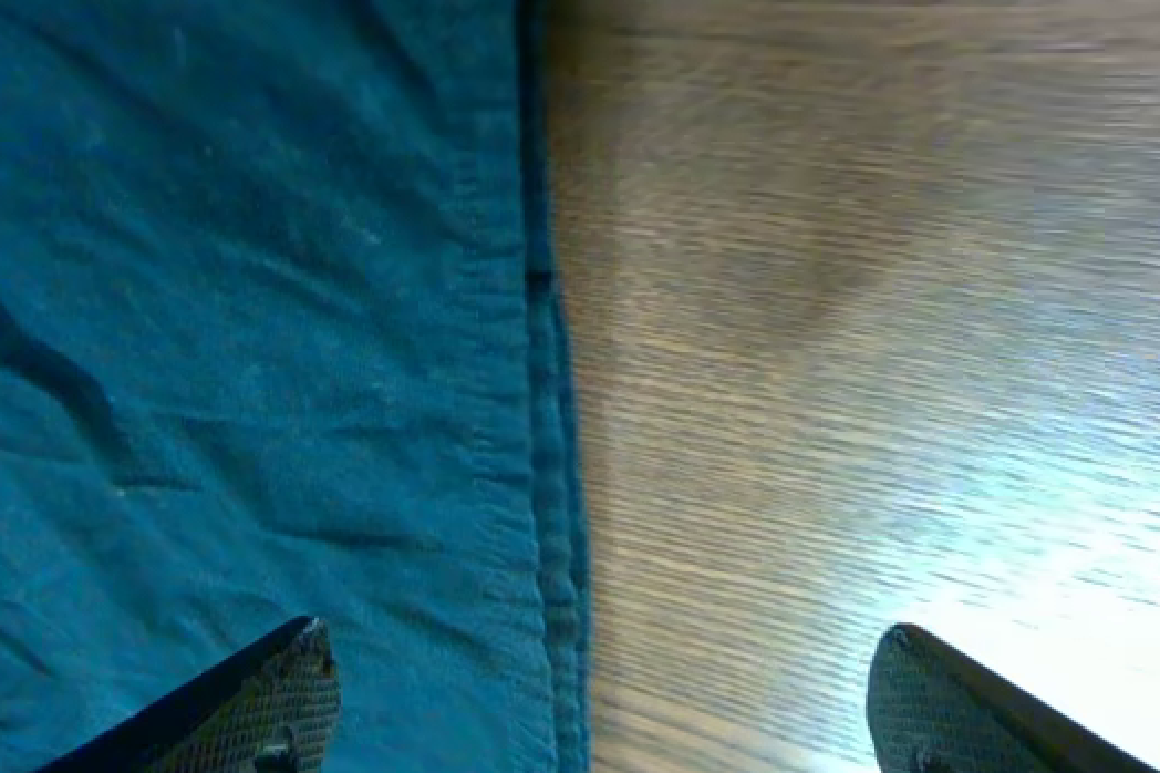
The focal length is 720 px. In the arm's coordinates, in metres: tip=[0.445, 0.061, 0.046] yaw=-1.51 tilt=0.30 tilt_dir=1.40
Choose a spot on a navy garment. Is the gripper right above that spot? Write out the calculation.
Navy garment: pixel (237, 402)
Spot straight below the gripper: (685, 473)
Offset right in the picture: about -0.114 m
Offset up in the picture: about 0.001 m
Picture right, in the arm's axes = (cos(yaw), sin(yaw)) = (cos(-1.51), sin(-1.51)) = (0.061, -0.998)
Picture up, in the arm's axes = (-sin(yaw), cos(yaw)) = (0.998, 0.061)
Move = offset right * picture right + offset up * picture up = -0.114 * (0.061, -0.998) + 0.001 * (0.998, 0.061) = (-0.006, 0.114) m
Goal = tip + move = (0.445, 0.061) + (-0.006, 0.114) = (0.439, 0.175) m
Distance to move = sqrt((-0.006)^2 + 0.114^2) = 0.114 m
Lined up (within 0.02 m)? 0.114 >= 0.02, so no
